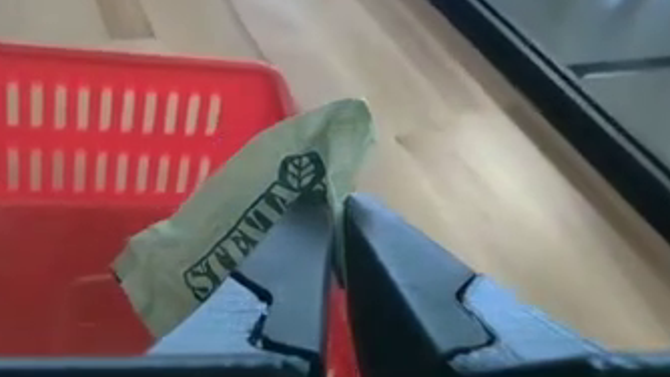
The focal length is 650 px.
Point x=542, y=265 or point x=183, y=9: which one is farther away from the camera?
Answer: Probably point x=183, y=9.
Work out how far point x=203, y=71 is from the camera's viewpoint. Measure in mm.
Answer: Estimated at 205 millimetres.
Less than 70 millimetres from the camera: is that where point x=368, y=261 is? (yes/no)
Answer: No.
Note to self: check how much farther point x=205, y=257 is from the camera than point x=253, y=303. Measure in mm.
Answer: By about 48 millimetres.
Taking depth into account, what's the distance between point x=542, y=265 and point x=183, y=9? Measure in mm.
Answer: I get 210 millimetres.
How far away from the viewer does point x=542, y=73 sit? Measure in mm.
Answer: It's about 352 millimetres away.
